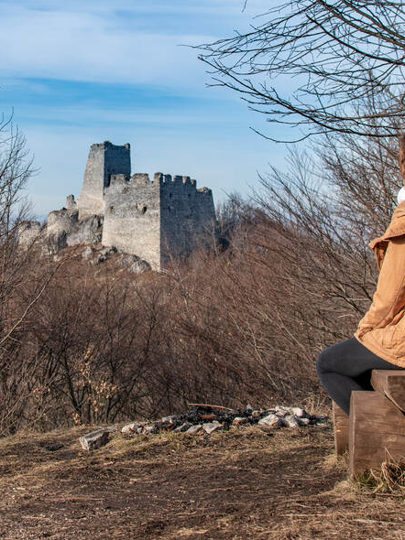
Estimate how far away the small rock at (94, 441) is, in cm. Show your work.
Endpoints: (79, 442), (111, 430)
True size: about 24.1 cm
Apparent size = sqrt((111 - 79)^2 + (442 - 430)^2) = 34 px
Focal length: about 820 px
Depth = focal length * true size / apparent size = 820 * 24.1 / 34 = 581.2 cm
